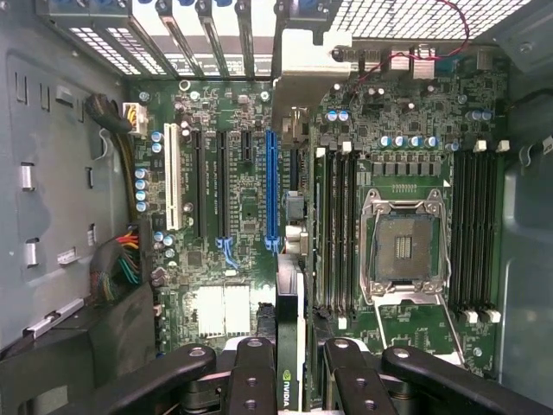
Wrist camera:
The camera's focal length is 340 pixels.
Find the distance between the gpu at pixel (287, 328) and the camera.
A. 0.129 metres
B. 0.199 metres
A. 0.129 metres
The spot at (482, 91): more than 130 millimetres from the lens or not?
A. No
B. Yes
B. Yes
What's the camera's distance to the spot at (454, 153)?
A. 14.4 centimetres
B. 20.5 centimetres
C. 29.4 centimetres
C. 29.4 centimetres
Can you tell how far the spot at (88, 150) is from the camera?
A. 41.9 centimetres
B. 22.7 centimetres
B. 22.7 centimetres
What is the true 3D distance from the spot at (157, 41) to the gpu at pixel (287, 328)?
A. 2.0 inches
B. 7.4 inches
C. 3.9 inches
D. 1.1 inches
B. 7.4 inches
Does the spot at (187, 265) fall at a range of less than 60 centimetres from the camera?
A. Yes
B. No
A. Yes
